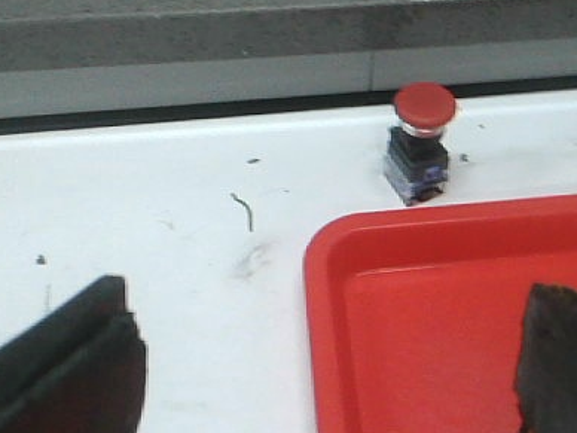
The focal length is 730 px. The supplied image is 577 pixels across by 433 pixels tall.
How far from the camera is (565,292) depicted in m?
0.102

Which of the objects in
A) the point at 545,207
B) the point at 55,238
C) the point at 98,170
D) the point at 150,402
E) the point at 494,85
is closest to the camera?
the point at 150,402

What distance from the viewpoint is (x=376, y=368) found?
40.4cm

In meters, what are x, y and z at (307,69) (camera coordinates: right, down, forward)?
(0.013, -0.106, 0.518)

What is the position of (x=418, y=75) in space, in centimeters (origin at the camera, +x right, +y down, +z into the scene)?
(9.6, -10.5, 53.0)

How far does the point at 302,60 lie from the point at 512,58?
0.155 meters

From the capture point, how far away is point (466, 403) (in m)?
0.388

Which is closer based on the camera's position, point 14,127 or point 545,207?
point 545,207

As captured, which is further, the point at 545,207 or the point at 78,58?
the point at 78,58

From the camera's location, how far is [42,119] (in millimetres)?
546

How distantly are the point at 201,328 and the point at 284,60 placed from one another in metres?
0.196

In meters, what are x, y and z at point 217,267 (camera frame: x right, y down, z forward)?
(-0.043, 0.031, 0.454)

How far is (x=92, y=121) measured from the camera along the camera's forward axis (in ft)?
1.779

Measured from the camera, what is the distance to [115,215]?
0.485m

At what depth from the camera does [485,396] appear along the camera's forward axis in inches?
15.37

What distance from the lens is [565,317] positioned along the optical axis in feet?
0.325

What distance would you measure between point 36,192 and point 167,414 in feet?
0.621

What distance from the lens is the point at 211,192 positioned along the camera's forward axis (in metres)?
0.493

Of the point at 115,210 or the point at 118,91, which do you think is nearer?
the point at 115,210

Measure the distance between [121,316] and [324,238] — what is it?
32.2cm

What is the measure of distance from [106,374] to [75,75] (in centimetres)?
44.0

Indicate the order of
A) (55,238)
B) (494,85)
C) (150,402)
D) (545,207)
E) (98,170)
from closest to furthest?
(150,402), (545,207), (55,238), (98,170), (494,85)

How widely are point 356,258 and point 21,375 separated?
1.178ft
